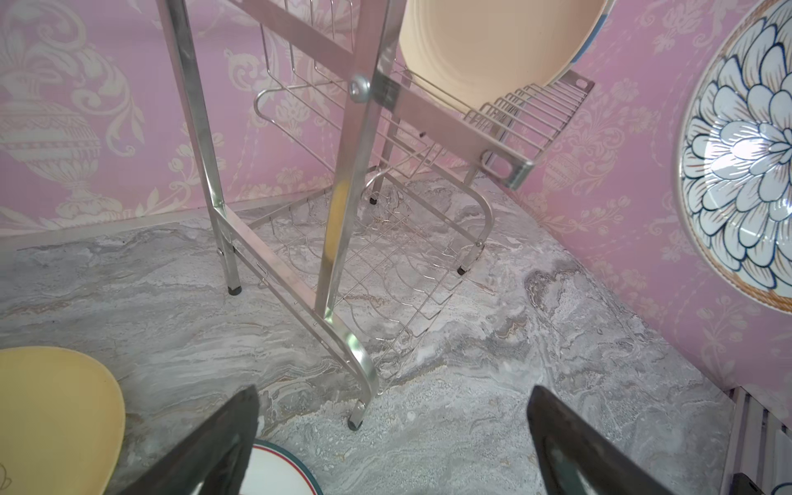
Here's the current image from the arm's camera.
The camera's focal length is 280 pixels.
(1) In which horizontal direction in the image should the gripper be moved to line up with the yellow plate at (81,442)? Answer in JSON.
Solution: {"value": "left"}
(2) If the dish rack at (364,265) were slid to the yellow plate at (81,442), which way would it move in the image, down or up? Answer in JSON.
Solution: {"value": "down"}
(3) Is the dish rack at (364,265) to the right of the gripper? Answer in JSON.
Solution: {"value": false}
(4) quick depth q: does the yellow plate at (81,442) need to go farther from the cam or closer to the cam to get to the dish rack at (364,265)? Answer in JSON.
Solution: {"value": "farther"}
